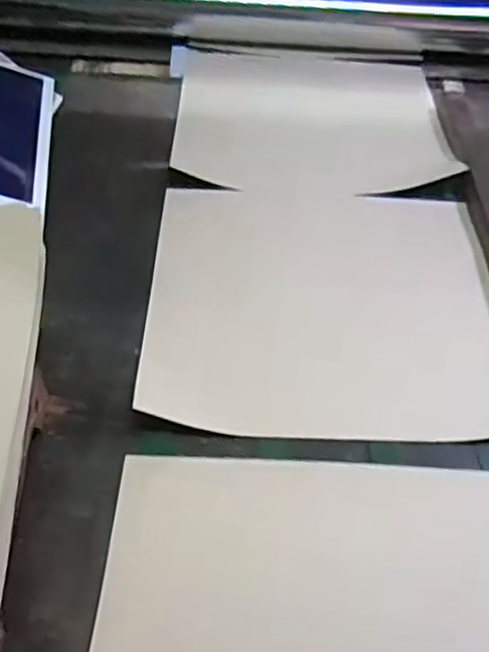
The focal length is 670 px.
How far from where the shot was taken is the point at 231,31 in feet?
4.571

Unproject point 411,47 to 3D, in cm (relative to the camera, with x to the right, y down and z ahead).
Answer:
(32.6, -53.3, 136.6)

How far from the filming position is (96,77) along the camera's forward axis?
126.5 cm

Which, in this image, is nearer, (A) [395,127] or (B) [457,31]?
(A) [395,127]

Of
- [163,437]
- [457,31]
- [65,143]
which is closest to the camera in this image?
[163,437]

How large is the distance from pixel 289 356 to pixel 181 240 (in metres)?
0.238

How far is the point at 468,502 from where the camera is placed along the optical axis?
0.691 m

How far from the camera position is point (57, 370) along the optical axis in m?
0.744

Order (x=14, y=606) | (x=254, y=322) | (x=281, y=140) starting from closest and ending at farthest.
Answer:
1. (x=14, y=606)
2. (x=254, y=322)
3. (x=281, y=140)

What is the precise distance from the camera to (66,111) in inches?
43.72

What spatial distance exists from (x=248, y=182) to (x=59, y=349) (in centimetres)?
45.3

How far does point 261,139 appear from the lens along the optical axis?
3.780 feet

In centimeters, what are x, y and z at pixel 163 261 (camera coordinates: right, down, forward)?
(-10.8, -8.3, 90.5)

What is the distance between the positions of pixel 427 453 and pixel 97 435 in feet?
1.175

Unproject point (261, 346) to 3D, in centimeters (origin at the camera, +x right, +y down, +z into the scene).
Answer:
(2.1, 2.7, 84.3)

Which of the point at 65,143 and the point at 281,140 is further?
the point at 281,140

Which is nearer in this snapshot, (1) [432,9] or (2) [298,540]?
(2) [298,540]

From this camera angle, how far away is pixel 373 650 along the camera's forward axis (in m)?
0.683

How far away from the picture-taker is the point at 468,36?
52.65 inches

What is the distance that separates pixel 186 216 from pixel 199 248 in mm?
69

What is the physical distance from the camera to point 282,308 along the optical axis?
2.916ft

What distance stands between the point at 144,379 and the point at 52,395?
3.92 inches

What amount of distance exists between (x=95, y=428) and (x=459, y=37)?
1.073 m
